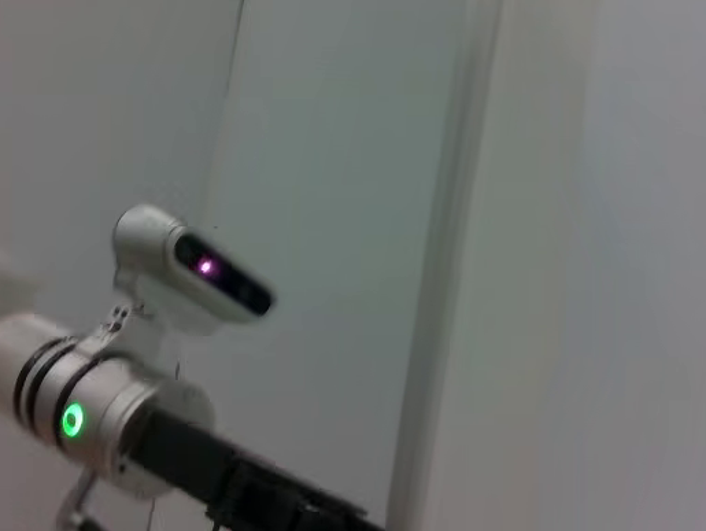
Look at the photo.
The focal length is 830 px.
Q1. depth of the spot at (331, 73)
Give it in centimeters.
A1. 109.3 cm

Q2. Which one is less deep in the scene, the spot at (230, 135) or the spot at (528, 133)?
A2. the spot at (528, 133)

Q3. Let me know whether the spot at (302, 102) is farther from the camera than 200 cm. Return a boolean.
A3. false

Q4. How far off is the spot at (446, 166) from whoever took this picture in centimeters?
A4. 109.1 cm

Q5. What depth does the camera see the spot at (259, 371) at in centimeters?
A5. 108.7 cm

